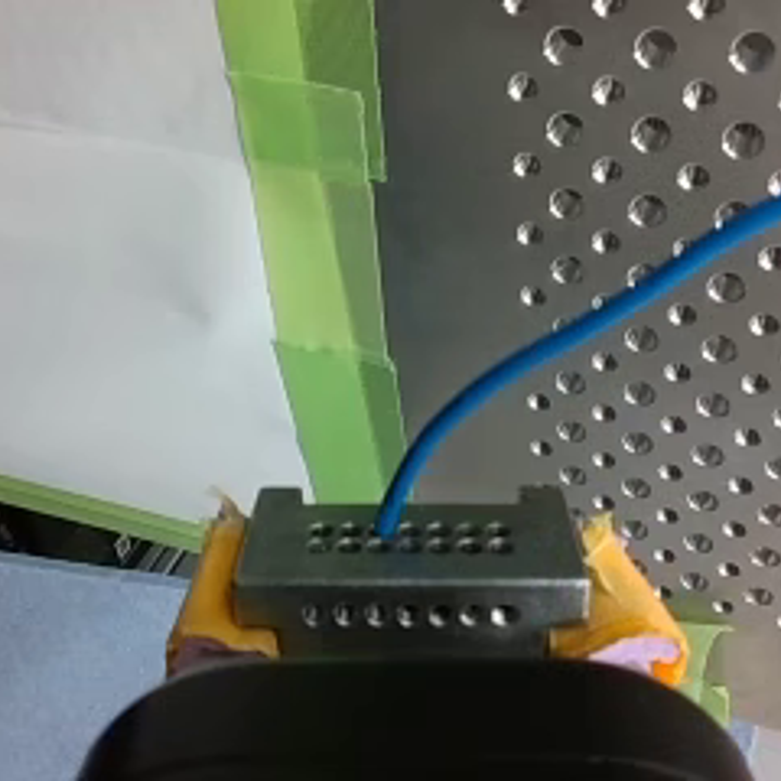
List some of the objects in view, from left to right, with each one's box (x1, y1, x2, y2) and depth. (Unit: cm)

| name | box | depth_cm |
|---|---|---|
| green tape | [228, 72, 368, 182] | 26.6 |
| green tape | [251, 163, 387, 361] | 29.0 |
| green tape | [277, 345, 404, 501] | 34.7 |
| green tape | [680, 622, 732, 726] | 34.7 |

